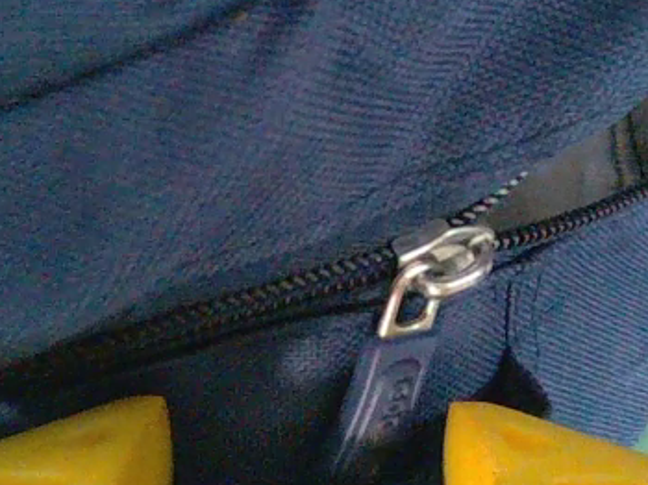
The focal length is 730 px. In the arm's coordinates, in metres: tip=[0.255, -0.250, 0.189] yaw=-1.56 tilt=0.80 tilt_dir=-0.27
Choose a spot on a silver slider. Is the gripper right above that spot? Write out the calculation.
Silver slider: pixel (448, 258)
Spot straight below the gripper: (299, 435)
Gap right in the picture ≈ 0.012 m
Gap up in the picture ≈ 0.021 m
Picture right, in the arm's axes = (cos(yaw), sin(yaw)) = (cos(-1.56), sin(-1.56)) = (0.011, -1.000)
Picture up, in the arm's axes = (-sin(yaw), cos(yaw)) = (1.000, 0.011)
Move = gap right × picture right + gap up × picture up = 0.012 × (0.011, -1.000) + 0.021 × (1.000, 0.011) = (0.021, -0.012) m
New position = tip + move = (0.255, -0.250) + (0.021, -0.012) = (0.276, -0.262) m
Length of the move = √(0.021² + (-0.012)²) = 0.024 m
Lined up (within 0.02 m)? 0.024 ≥ 0.02, so no
